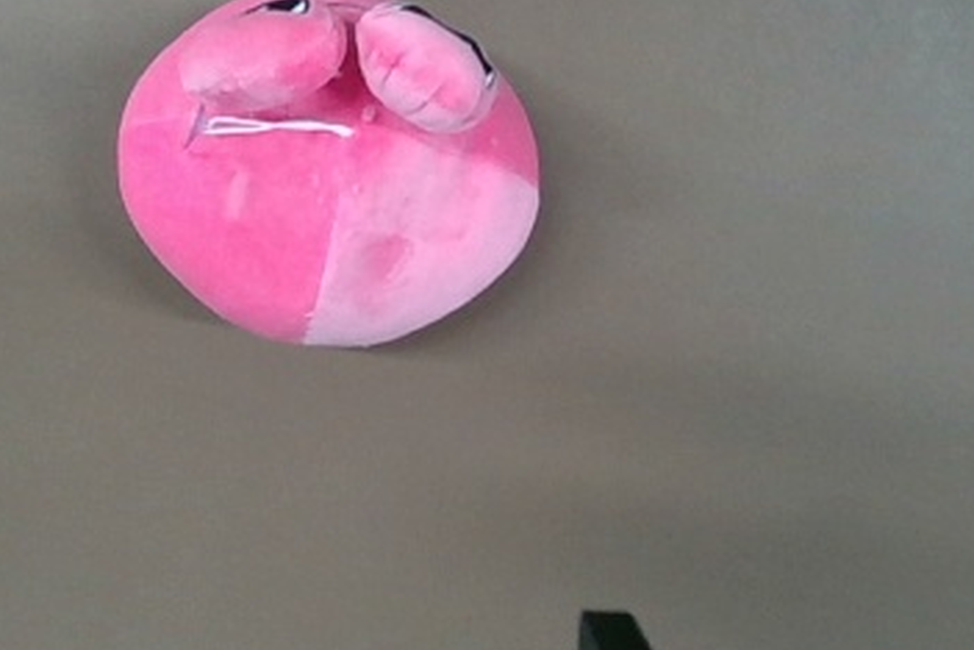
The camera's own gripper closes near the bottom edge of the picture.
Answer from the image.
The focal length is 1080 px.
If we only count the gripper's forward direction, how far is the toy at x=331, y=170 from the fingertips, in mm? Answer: 260 millimetres
